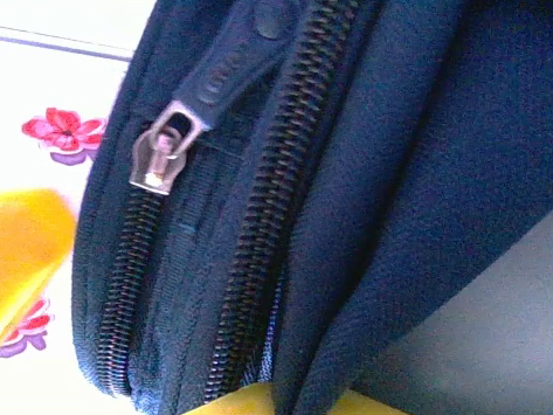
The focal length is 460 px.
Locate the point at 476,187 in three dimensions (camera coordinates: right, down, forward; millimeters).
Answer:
(33, -3, 74)

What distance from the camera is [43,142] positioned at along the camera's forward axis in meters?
0.653

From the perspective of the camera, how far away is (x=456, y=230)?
74 millimetres

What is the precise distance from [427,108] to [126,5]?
0.613m

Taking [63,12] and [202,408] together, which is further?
[63,12]

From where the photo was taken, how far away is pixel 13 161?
0.631m

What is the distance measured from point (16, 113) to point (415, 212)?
0.699 meters

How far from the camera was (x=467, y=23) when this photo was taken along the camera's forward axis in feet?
0.252

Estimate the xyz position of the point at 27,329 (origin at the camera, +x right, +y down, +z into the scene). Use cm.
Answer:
(-33.6, 16.4, 60.5)

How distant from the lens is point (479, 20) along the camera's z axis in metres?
0.076

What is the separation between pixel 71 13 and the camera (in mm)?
606

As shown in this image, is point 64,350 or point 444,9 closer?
point 444,9

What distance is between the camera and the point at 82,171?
0.672 metres

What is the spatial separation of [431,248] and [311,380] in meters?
0.029

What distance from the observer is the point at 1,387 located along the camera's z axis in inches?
22.81

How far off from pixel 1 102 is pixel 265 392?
0.698m
